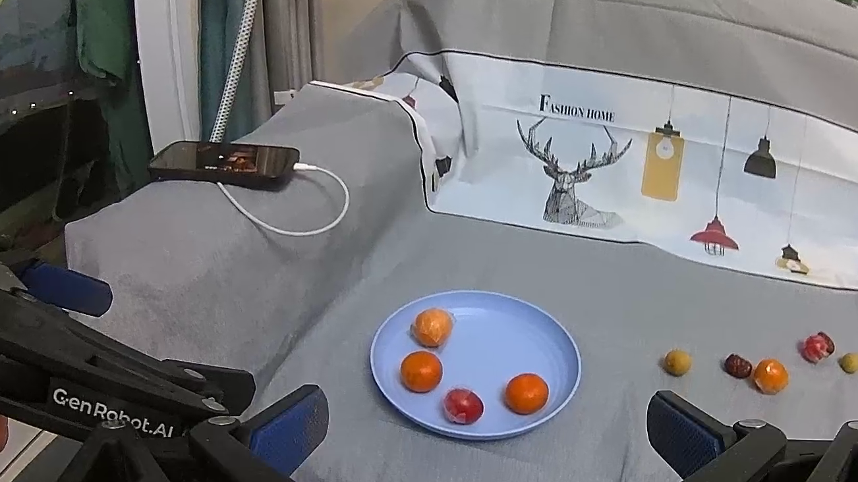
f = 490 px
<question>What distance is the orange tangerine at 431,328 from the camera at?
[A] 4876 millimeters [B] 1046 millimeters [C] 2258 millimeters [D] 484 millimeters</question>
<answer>D</answer>
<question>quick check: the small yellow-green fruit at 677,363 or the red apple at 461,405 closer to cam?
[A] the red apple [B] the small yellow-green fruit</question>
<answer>A</answer>
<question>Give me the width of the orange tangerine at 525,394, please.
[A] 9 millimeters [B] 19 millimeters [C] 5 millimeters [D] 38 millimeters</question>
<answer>D</answer>
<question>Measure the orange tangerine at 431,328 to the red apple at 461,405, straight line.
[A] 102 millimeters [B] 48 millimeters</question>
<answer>A</answer>
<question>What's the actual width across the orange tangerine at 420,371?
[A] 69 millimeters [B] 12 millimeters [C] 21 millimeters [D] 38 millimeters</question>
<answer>D</answer>
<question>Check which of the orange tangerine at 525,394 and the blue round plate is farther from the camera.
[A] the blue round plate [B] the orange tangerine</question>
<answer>A</answer>
